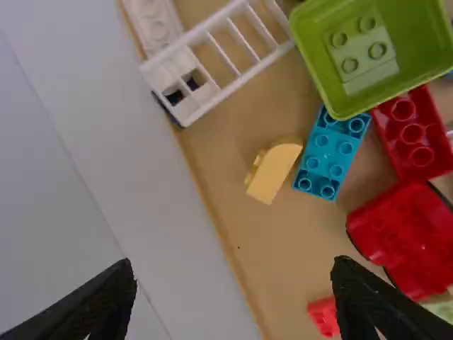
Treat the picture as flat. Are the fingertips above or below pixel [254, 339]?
above
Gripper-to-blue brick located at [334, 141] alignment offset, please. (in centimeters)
6.9 right; 0.9 up
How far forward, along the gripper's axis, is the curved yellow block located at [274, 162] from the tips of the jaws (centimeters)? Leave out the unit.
10.4
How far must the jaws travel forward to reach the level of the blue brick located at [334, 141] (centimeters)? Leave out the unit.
10.7
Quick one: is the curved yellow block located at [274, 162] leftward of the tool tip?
no
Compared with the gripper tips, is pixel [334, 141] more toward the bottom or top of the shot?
top
